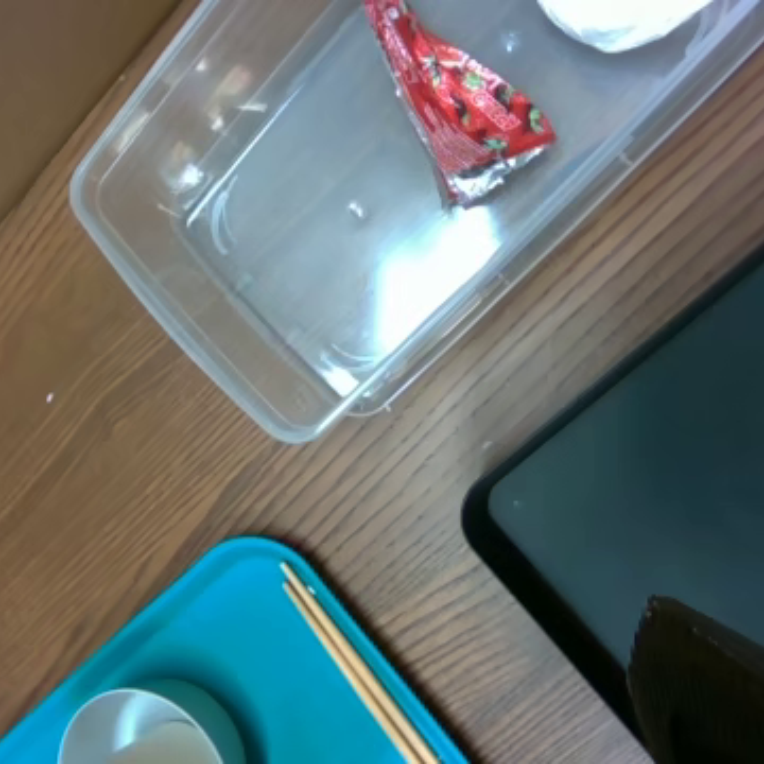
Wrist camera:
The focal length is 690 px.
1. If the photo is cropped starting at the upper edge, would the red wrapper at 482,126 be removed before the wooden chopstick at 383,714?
Yes.
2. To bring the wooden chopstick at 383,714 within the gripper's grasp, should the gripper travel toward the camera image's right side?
Yes.
